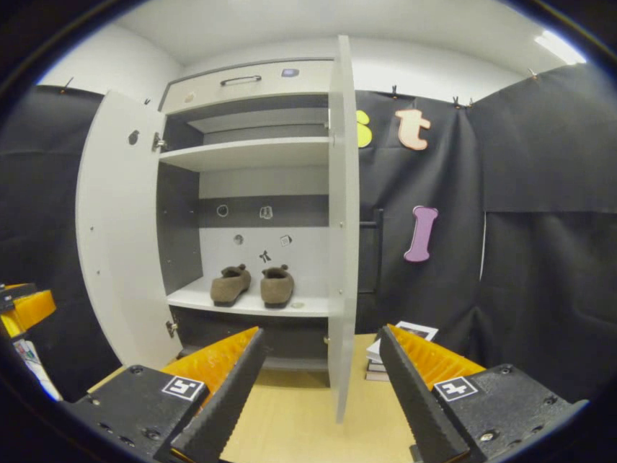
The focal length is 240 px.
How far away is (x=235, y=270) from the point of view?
2.174ft

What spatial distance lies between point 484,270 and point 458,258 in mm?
189

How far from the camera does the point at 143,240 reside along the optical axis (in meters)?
0.464

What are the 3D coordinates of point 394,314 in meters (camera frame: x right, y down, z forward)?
(0.443, 0.487, 1.059)

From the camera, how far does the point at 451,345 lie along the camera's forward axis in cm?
103.6

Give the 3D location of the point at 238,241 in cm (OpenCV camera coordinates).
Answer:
(-25.8, 3.9, 81.6)

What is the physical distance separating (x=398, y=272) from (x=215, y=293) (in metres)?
0.853

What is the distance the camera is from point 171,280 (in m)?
0.589

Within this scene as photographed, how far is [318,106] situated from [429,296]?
1.103 metres

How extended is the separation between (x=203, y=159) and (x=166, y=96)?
0.919 feet

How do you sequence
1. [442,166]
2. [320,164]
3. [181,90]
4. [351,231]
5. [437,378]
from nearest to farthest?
[437,378] → [351,231] → [181,90] → [320,164] → [442,166]

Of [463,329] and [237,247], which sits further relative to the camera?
[463,329]

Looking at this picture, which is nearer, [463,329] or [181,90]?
[181,90]

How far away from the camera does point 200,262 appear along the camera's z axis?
80.3 cm

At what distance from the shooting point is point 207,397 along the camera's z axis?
0.064 metres

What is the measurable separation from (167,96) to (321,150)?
1.687 feet

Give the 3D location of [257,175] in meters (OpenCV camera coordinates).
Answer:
(-0.186, -0.231, 0.802)

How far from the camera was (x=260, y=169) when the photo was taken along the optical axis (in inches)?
31.52

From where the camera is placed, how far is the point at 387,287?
3.456 ft

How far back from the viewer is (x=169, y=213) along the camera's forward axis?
0.601 m

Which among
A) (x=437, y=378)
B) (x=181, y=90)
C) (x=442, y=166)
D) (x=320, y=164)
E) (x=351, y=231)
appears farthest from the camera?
(x=442, y=166)

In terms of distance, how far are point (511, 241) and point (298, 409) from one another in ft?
3.761

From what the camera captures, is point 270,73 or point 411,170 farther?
point 411,170
